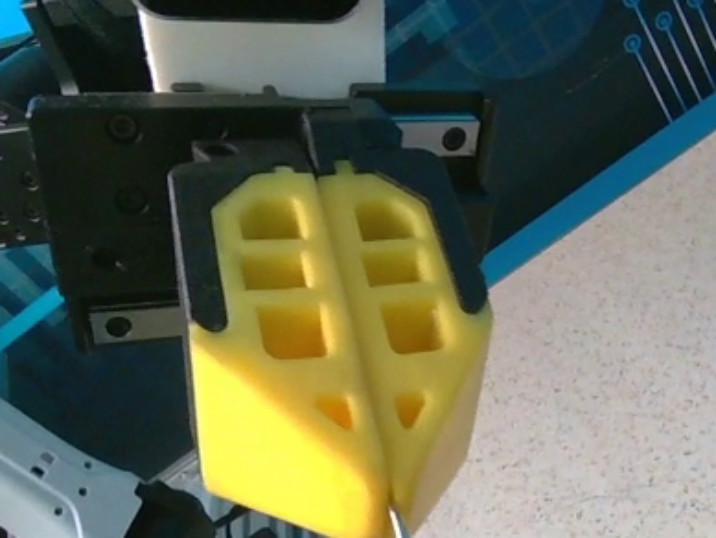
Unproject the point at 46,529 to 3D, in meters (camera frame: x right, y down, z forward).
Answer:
(-0.188, 0.158, 0.435)

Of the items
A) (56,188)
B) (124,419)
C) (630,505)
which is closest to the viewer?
(56,188)

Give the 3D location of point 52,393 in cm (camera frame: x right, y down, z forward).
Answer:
(-32.8, 13.5, 78.5)

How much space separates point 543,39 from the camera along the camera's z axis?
0.708 m

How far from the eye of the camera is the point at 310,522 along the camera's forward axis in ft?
0.354

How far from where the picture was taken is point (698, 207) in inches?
23.54

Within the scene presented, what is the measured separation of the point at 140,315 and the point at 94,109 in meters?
0.051

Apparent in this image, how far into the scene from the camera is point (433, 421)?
0.107 meters

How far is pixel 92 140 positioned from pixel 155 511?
0.389 m

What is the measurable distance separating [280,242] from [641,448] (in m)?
0.394

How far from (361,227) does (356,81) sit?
0.044 metres

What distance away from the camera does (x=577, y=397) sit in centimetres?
51.6

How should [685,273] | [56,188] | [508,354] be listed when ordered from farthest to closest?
[508,354], [685,273], [56,188]

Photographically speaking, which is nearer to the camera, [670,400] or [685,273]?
[670,400]

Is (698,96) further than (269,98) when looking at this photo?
Yes

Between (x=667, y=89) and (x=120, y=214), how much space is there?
2.351ft

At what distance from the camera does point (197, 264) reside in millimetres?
117

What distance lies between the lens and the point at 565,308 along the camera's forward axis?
0.606 m

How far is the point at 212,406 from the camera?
0.361 feet

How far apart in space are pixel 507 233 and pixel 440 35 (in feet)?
0.713

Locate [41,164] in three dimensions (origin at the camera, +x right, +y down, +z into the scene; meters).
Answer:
(-0.061, -0.020, 0.143)

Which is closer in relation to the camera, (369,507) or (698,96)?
(369,507)

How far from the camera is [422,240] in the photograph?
12.9 centimetres
